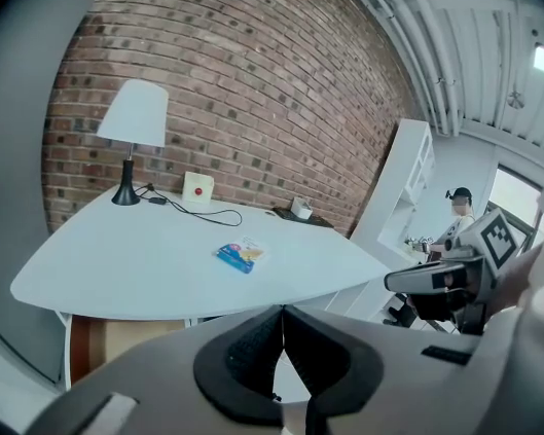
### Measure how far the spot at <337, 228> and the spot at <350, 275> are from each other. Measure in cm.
I'd say 95.2 centimeters.

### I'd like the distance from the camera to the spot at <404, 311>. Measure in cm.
120.6 centimeters or so.

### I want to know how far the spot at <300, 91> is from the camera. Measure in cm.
70.4 centimeters or so.

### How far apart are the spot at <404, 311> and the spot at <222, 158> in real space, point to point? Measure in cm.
roughly 218.9 centimeters

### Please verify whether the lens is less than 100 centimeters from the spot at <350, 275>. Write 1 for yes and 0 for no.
1

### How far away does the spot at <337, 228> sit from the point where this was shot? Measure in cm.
Its depth is about 136.2 centimeters.

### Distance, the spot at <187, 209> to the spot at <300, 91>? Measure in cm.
That's roughly 80.4 centimeters.

